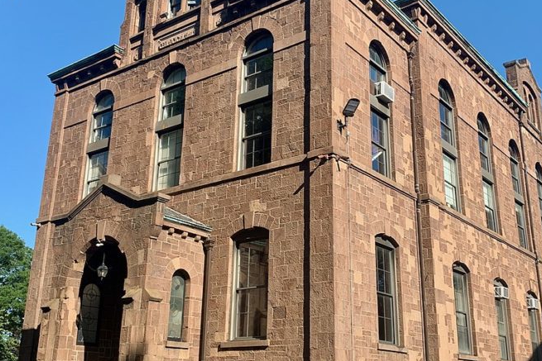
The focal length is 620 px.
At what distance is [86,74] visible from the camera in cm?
2287

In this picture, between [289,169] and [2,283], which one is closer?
[289,169]

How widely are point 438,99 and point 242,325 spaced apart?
34.1ft

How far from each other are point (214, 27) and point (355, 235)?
847cm

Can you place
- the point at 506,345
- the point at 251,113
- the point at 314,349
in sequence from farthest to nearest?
the point at 506,345 > the point at 251,113 > the point at 314,349

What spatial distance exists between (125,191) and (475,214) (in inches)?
468

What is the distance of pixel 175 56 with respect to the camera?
20.0 m

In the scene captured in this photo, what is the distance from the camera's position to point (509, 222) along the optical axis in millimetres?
23429

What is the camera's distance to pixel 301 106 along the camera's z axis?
16162 mm

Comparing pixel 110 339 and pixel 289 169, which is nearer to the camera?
pixel 289 169

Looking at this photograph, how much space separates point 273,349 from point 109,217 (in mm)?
5579

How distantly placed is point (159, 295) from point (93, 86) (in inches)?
414

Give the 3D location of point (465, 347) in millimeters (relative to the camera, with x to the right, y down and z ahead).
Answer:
(5863, 5034, 18420)

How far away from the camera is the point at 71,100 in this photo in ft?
76.5

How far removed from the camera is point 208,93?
60.9ft

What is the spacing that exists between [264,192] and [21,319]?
32.0 meters

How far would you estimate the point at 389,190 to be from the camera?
1686 centimetres

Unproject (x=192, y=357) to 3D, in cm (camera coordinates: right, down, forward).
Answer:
(-197, 445, 1557)

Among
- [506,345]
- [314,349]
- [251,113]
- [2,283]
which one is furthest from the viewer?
[2,283]

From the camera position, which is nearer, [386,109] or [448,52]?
[386,109]

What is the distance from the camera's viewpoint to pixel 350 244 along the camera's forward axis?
574 inches

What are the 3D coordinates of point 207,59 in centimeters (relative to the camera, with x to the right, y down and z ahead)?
(-195, -375, 1910)

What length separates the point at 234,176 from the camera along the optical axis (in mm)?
16632
